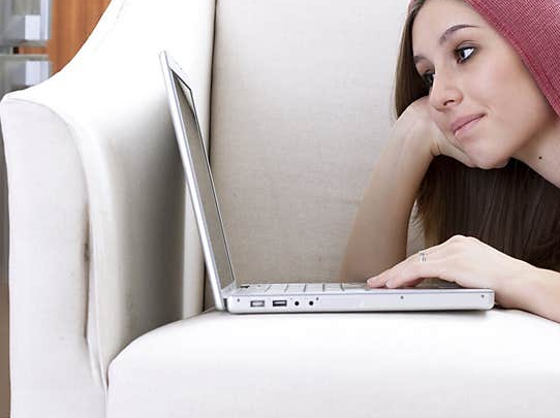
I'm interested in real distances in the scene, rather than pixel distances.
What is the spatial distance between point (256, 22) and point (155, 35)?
0.28 metres

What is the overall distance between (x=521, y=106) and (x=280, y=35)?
0.48m

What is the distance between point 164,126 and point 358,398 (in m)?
0.48

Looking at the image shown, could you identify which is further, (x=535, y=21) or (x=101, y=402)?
(x=535, y=21)

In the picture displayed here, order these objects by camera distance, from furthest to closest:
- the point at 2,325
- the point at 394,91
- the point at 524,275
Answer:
the point at 2,325 > the point at 394,91 > the point at 524,275

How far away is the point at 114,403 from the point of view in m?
0.98

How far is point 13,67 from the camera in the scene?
2122mm

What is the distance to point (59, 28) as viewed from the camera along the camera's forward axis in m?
2.48

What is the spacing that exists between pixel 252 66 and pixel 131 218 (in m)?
0.57

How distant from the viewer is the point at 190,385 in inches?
37.2

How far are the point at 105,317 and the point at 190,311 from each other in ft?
1.27

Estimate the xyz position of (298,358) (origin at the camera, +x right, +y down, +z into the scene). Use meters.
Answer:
(0.02, 0.13, 0.95)

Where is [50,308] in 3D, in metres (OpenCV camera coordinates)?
(-0.22, 0.10, 1.03)

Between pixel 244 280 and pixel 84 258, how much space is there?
0.58 meters

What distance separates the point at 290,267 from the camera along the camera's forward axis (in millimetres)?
1579

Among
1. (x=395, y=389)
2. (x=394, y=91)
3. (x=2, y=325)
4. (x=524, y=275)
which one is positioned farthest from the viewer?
(x=2, y=325)

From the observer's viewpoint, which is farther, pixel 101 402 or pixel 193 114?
pixel 193 114

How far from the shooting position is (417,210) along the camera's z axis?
1553mm

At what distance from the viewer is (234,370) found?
95cm

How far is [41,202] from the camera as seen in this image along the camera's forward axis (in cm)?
102

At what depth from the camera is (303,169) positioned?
1581 millimetres

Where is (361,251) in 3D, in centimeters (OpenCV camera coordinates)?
(12, 6, 149)

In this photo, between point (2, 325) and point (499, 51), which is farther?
point (2, 325)
